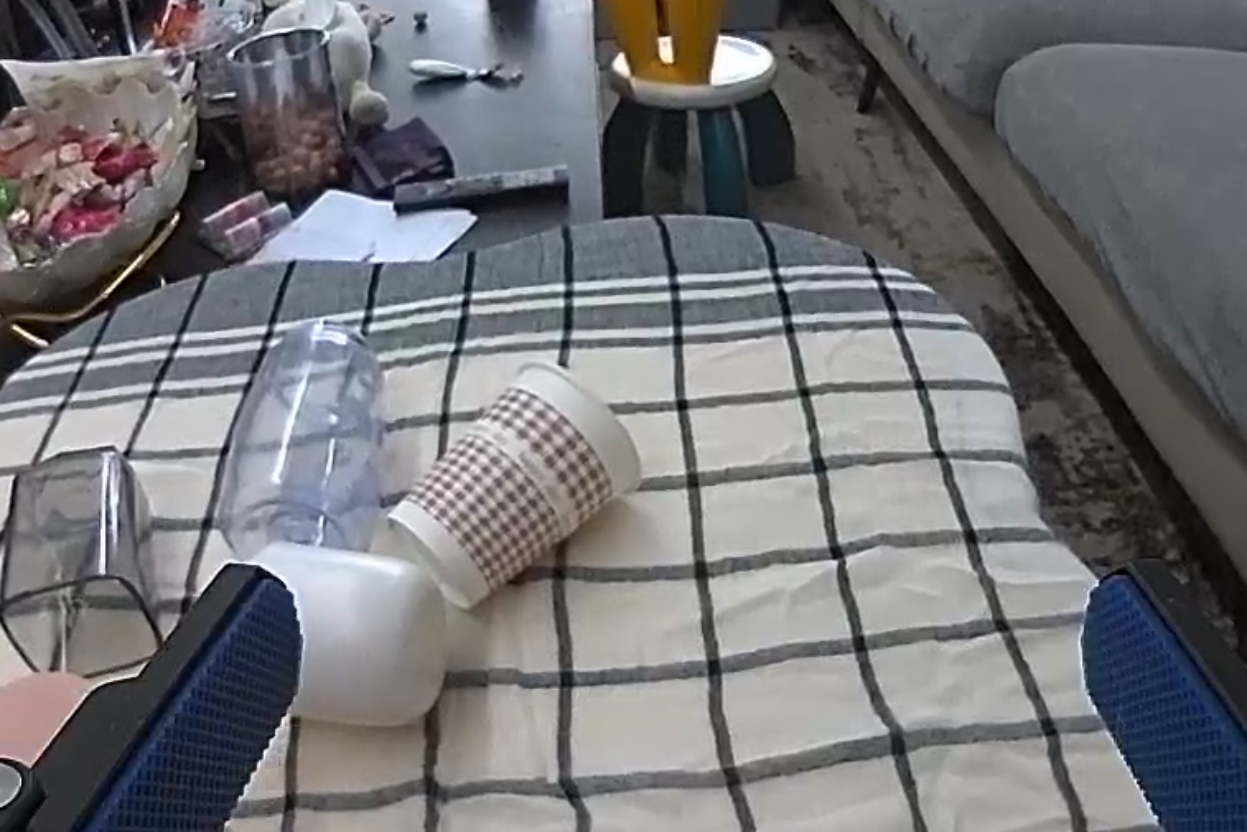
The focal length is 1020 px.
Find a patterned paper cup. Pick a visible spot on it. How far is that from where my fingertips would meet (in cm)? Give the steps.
Where the fingertips would meet: pixel (697, 570), depth ~ 12.9 cm
Patterned paper cup: pixel (542, 455), depth ~ 39.6 cm
Ahead = object depth - fingertip depth = 39.6 - 12.9 = 26.7 cm
Right of the fingertips ~ -5.9 cm
Down from the fingertips ~ 2.9 cm
Distance = sqrt(ahead**2 + right**2 + down**2) = sqrt(26.7**2 + (-5.9)**2 + 2.9**2) = 27.5 cm
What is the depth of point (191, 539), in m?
0.427
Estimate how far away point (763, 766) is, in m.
0.334
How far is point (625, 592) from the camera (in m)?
0.407
